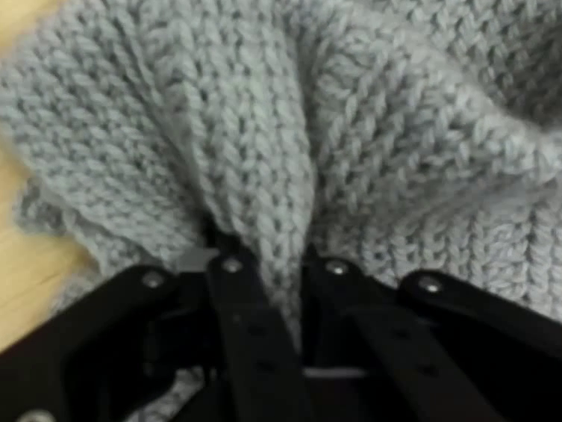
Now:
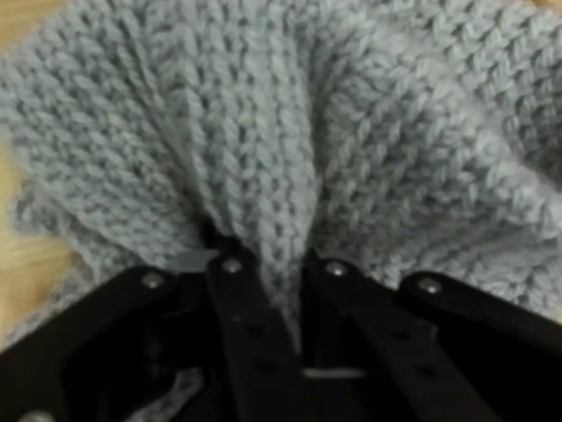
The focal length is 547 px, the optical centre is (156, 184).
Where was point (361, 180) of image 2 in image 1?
moved
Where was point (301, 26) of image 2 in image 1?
moved
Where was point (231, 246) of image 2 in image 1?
on the gripper
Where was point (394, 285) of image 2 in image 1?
moved
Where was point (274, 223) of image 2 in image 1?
moved
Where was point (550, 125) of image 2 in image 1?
moved
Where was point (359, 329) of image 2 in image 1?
on the gripper
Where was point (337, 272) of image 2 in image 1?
on the gripper
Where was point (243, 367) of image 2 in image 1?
on the gripper
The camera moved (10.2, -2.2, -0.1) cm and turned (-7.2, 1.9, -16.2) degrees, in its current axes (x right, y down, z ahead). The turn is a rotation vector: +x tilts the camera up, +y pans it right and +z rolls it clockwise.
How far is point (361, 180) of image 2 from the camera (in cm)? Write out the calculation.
In image 1: it moved, so can't triangulate
Depth ≈ 13.6 cm
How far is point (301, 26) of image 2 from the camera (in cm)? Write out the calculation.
In image 1: it moved, so can't triangulate
Depth ≈ 12.6 cm
